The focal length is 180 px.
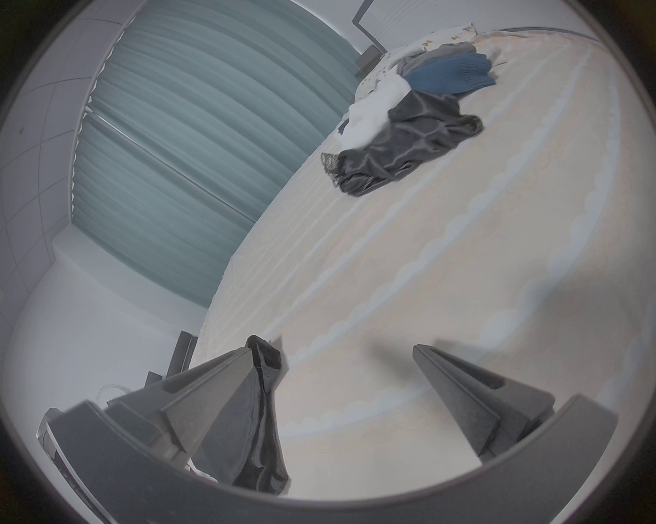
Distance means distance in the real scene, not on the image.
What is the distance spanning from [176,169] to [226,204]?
578 millimetres

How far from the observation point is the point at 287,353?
20.6cm

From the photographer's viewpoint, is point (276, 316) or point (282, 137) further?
point (282, 137)

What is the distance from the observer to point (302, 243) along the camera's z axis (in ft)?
1.122

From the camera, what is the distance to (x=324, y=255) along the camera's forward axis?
0.841 ft

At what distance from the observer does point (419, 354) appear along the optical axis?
0.268 ft

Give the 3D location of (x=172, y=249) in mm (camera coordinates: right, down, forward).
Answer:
(-1747, -142, 1593)

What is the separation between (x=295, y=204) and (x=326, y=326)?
47.1 cm

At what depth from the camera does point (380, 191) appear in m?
0.229

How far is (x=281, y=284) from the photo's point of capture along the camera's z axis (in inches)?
12.68

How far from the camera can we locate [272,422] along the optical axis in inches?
6.08

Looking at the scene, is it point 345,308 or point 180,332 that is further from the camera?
point 180,332

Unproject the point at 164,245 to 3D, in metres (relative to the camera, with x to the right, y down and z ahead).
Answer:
(-1.817, -0.191, 1.537)

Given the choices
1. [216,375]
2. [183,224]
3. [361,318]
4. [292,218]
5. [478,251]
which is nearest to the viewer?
[216,375]

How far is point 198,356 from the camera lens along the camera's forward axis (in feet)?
2.094

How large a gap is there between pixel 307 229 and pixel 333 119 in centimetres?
132.3

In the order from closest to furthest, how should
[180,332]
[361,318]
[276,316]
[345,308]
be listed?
[361,318], [345,308], [276,316], [180,332]

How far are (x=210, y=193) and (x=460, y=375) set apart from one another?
1828 mm

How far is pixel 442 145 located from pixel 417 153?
32 millimetres

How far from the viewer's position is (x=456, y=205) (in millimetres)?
130

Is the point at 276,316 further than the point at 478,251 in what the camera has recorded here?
Yes

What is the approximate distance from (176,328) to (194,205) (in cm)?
157.1

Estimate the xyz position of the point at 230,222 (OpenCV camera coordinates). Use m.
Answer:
(-0.935, -0.385, 1.558)
